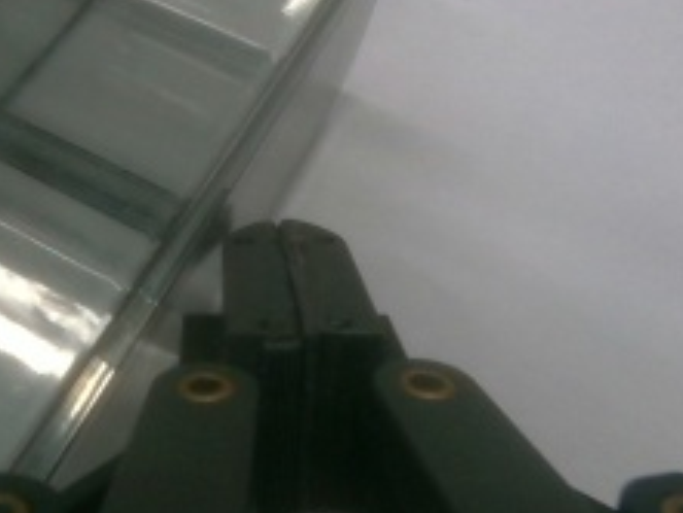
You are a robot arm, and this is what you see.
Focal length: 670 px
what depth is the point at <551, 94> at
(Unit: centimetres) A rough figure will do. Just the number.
17
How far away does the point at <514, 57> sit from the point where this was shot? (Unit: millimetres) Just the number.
174
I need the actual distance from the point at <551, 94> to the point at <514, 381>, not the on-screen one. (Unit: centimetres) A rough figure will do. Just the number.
7
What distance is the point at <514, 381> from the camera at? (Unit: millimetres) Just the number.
136
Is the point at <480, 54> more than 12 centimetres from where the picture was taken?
yes
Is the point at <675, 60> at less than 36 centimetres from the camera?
yes
